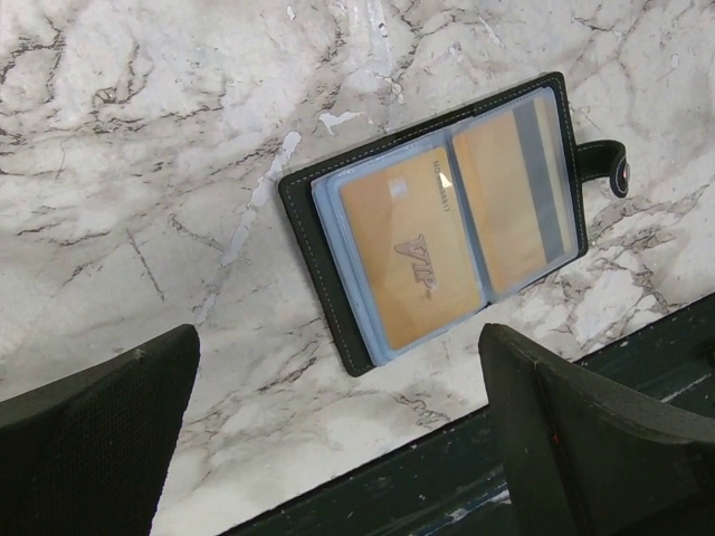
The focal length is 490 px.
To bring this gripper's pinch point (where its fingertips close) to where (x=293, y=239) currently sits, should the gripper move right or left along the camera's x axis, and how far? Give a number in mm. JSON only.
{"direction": "left", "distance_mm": 23}

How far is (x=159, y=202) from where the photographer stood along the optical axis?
0.190 m

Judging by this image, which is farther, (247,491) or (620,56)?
(620,56)

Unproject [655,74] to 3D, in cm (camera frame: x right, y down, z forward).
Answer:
(16.9, -11.0, 27.2)

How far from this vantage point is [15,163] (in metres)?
0.169

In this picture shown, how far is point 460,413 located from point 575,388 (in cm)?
19.5

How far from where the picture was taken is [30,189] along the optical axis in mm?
173

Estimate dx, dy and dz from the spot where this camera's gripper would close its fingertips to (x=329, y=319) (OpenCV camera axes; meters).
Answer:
(-0.008, 0.004, 0.076)

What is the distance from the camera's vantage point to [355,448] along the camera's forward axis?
25.4cm

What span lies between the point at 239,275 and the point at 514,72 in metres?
0.164

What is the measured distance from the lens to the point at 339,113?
0.208 m

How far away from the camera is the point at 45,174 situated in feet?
0.569

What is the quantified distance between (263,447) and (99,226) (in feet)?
0.410

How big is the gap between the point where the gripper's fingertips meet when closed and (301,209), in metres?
0.073

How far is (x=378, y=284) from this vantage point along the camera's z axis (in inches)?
8.78

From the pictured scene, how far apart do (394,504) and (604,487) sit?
22.3 centimetres

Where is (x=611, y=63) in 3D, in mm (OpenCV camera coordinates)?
(137, -110, 258)

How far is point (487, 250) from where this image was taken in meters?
0.243

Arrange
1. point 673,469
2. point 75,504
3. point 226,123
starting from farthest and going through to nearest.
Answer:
point 226,123 → point 75,504 → point 673,469

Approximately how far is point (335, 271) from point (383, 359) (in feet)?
0.168

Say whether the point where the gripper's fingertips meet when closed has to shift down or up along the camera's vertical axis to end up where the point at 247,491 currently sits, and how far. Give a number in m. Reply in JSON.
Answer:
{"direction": "down", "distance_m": 0.089}

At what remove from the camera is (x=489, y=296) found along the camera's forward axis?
0.823 feet

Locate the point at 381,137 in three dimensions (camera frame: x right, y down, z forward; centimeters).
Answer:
(1.1, -5.9, 21.9)

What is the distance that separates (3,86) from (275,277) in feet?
0.385

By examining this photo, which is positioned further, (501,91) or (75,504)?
(501,91)

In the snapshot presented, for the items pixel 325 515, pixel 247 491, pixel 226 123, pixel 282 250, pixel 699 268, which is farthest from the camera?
pixel 699 268

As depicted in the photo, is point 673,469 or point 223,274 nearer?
point 673,469
